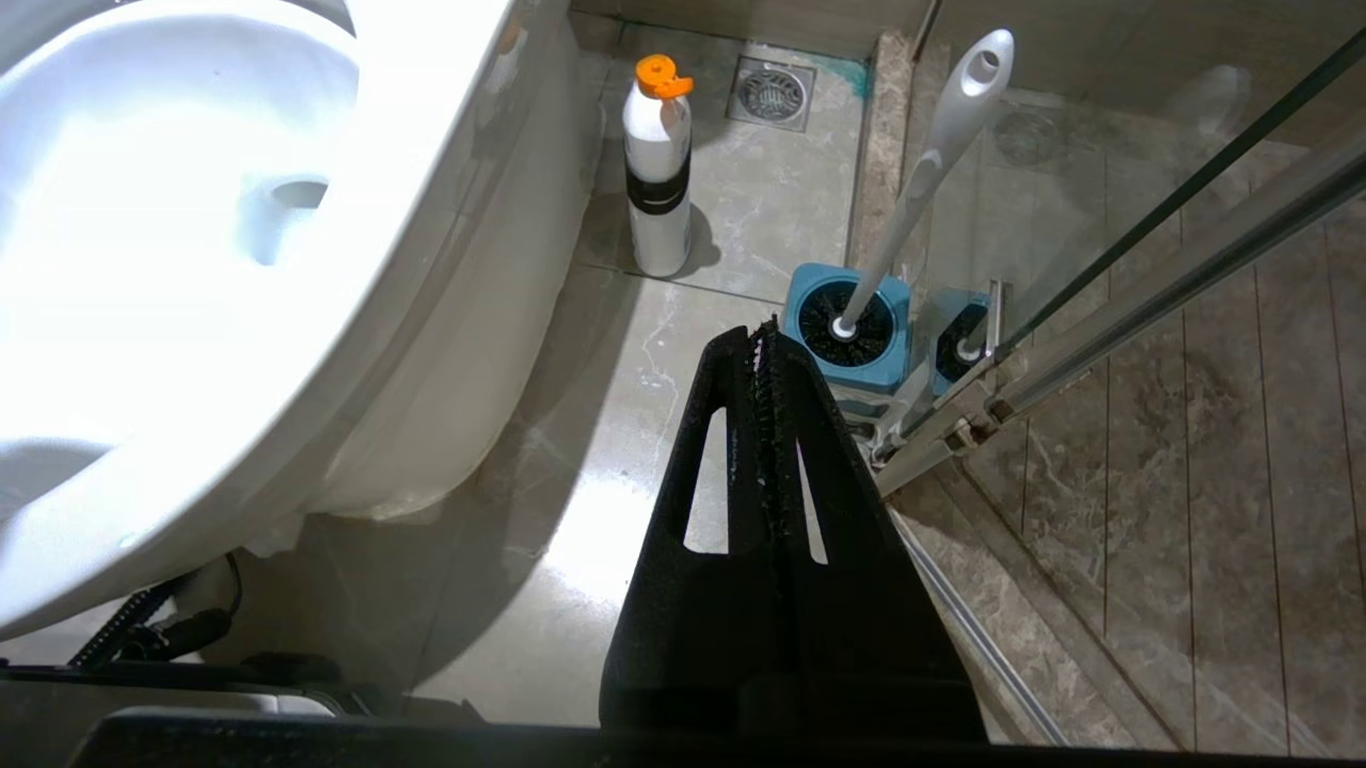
Where is the floor drain located with respect to the camera? Answer as x, y, z in centimetres, with axes x right, y down, z forward. -> (11.5, -36.1, 84.6)
